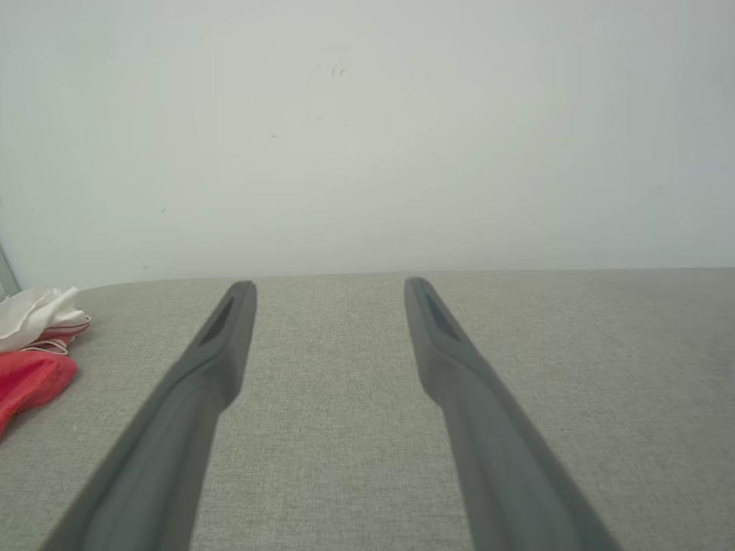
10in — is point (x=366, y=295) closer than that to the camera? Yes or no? No
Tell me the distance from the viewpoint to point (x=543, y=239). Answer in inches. That's 26.8in.
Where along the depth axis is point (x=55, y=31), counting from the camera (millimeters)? Around 499mm.
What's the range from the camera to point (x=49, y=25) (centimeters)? Its depth is about 49.5cm.
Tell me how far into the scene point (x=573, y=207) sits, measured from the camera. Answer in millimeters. It's 654mm away.
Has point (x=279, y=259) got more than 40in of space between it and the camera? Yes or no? No
